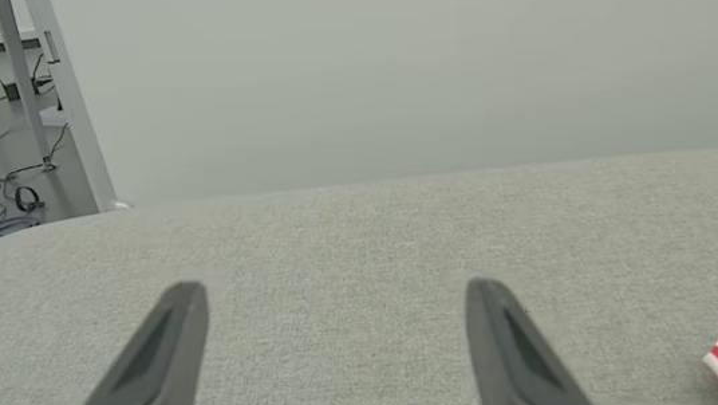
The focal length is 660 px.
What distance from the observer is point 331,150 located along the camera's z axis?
75.4 cm

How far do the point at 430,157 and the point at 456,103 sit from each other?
0.218 ft

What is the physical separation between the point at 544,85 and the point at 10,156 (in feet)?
5.38

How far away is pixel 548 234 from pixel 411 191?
0.388 feet

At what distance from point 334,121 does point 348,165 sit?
5.6 centimetres

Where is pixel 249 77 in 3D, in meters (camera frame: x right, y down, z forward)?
(-0.119, -0.137, 0.720)

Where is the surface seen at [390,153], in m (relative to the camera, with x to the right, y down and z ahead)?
(0.035, -0.055, 0.749)

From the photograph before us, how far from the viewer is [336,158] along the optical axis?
0.76m

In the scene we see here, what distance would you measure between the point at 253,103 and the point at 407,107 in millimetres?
171

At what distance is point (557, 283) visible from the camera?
341 millimetres

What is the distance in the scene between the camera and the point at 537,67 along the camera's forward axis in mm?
689

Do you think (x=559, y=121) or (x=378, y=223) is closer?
(x=378, y=223)

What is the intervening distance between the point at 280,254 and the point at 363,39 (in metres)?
0.35

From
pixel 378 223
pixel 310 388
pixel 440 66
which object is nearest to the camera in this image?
pixel 310 388

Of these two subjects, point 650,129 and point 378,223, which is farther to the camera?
point 650,129

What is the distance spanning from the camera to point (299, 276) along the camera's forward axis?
1.231 feet

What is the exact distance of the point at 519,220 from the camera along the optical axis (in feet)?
1.33

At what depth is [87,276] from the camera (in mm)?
414

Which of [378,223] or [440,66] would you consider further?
[440,66]

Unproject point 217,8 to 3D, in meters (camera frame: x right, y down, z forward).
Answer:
(-0.147, -0.202, 0.687)

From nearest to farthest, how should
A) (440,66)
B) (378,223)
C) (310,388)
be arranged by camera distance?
(310,388), (378,223), (440,66)

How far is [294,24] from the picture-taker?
688 mm

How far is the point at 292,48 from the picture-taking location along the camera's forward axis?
0.70 metres
